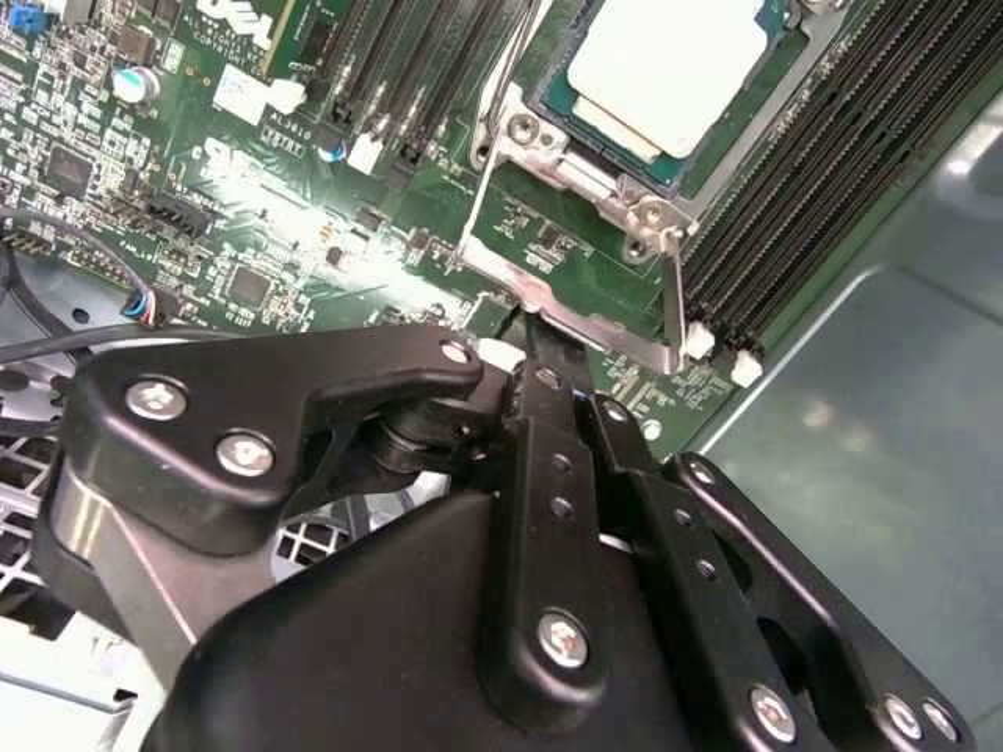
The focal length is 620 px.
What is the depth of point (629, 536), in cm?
9.6
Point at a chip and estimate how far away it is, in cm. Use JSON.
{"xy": [68, 173], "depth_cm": 17.9}
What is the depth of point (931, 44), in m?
0.17
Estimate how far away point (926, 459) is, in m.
0.15
